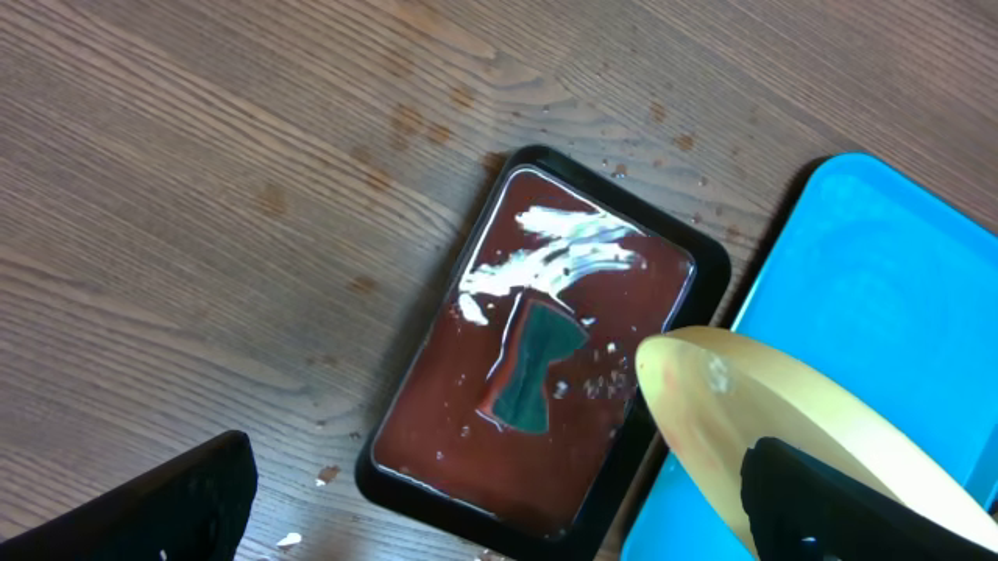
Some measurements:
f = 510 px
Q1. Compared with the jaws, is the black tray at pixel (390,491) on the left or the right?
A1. Left, no doubt.

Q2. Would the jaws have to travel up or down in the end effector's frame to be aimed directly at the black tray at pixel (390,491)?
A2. It's down.

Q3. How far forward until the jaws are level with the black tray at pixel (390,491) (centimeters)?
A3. 19.2cm in the pointing direction.

